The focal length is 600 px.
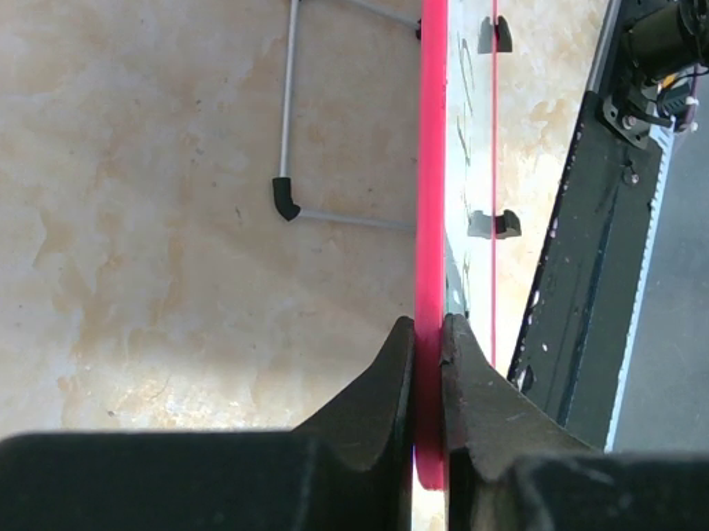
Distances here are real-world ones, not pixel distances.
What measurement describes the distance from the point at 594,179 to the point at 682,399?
23.3 centimetres

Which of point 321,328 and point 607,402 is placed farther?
point 607,402

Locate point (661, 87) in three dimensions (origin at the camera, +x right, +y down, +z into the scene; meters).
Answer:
(0.302, -0.176, 0.549)

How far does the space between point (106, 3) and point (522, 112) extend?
0.30m

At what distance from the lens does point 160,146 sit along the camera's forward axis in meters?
0.33

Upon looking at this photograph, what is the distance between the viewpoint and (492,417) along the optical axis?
8.8 centimetres

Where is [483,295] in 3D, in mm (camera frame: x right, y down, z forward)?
(95, 22, 429)

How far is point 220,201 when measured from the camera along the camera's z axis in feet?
1.13

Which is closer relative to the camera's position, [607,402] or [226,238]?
[226,238]

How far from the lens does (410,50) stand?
422 mm

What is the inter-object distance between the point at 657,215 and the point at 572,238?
0.13 m

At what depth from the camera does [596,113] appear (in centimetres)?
51.7

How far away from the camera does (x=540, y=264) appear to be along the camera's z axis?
46.6 cm

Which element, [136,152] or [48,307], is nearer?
[48,307]

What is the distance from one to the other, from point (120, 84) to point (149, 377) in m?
0.15

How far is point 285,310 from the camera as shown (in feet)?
1.17

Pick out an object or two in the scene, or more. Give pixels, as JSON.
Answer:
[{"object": "whiteboard", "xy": [432, 129]}]

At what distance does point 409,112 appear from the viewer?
1.362 feet
